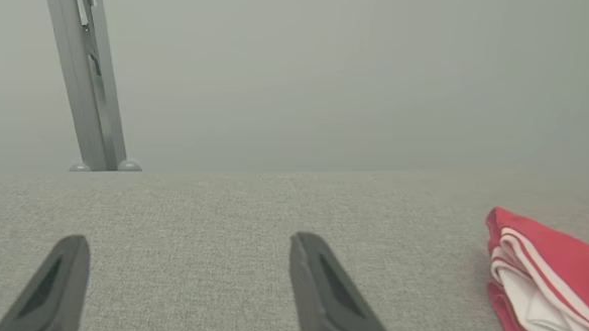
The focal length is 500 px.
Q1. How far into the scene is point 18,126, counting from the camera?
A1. Looks like 673 mm.

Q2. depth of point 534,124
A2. Looks like 707 mm.

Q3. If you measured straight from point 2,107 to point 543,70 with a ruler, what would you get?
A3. Around 713 mm, point to point.

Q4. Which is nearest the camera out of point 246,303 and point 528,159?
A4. Point 246,303 is closer.

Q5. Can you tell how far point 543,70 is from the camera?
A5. Roughly 672 mm from the viewpoint.

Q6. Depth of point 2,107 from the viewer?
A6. Its depth is about 656 mm.

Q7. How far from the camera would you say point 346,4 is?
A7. Around 627 mm.

